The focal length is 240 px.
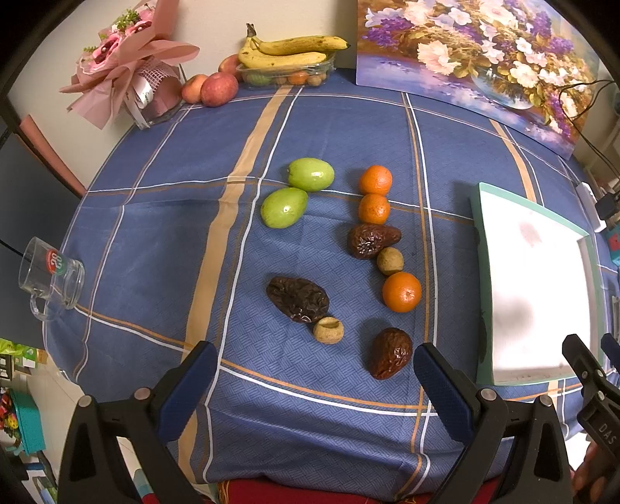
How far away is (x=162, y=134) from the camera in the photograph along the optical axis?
337mm

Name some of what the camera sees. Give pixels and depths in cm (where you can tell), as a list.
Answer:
- pink bouquet (128, 74)
- glass mug (50, 277)
- punnet (284, 77): 34.0 cm

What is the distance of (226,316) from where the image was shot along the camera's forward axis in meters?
0.214

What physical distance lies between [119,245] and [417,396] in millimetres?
407

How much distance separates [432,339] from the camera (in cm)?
19.6

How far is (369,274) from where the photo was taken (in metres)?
0.221

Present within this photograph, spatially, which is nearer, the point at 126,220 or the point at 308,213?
the point at 308,213

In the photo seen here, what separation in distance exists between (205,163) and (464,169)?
36.6 centimetres

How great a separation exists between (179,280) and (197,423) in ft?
0.496

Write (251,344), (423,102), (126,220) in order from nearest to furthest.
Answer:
(251,344) → (126,220) → (423,102)

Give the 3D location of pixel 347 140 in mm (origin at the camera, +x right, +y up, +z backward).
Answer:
(46, 177, -282)

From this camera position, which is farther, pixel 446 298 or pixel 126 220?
pixel 126 220

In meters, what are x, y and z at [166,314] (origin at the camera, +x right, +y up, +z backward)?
(-0.157, -0.045, -0.218)

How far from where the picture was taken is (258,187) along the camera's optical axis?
26.2 cm

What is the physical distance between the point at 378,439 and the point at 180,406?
176mm

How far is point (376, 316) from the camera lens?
20.7cm

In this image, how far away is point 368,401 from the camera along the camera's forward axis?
0.181m

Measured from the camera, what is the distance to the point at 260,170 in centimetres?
27.2
